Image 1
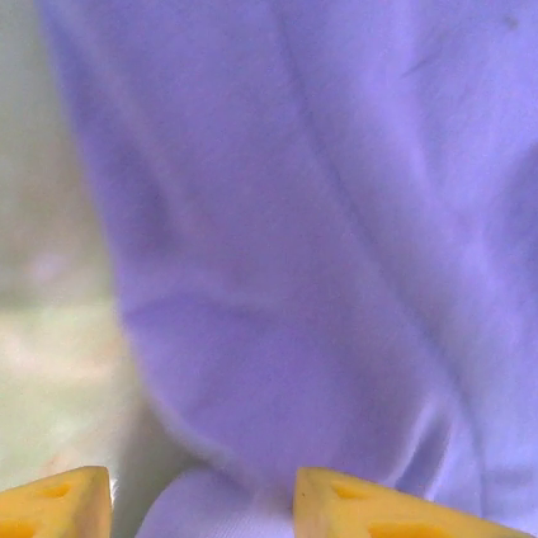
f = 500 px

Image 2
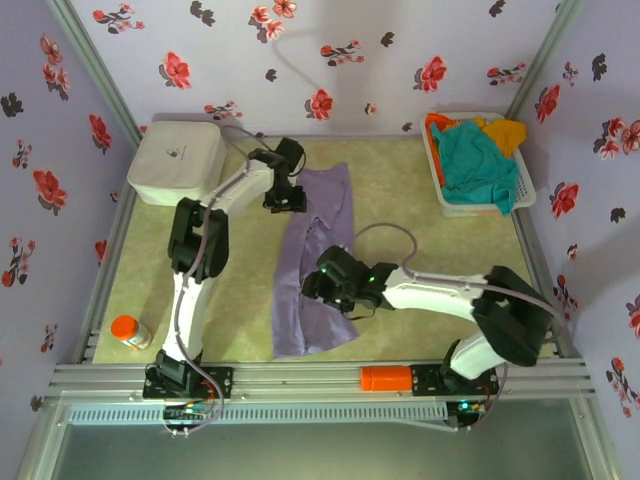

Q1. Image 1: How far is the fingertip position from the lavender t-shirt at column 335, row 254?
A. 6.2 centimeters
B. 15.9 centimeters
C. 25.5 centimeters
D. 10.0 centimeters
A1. A

